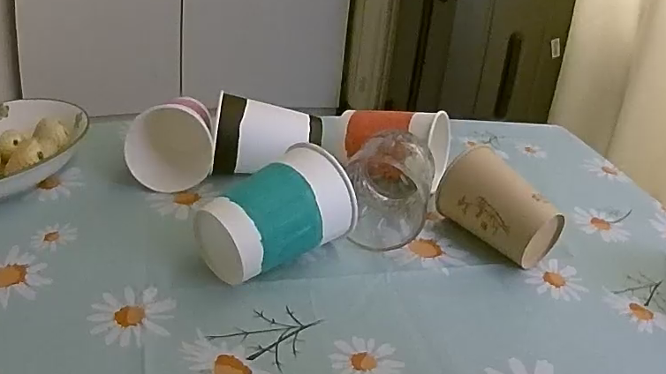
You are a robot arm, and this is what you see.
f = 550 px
Q: Claim one: the teal-banded cup at (298, 205) sits left of the tan cup at (484, 197). Claim two: the teal-banded cup at (298, 205) sits right of the tan cup at (484, 197). Which claim is true, the first claim or the second claim?
A: The first claim
Q: To slide the teal-banded cup at (298, 205) until it touches the tan cup at (484, 197), which way, left or right, must the teal-banded cup at (298, 205) be pushed as seen in the image?
A: Right
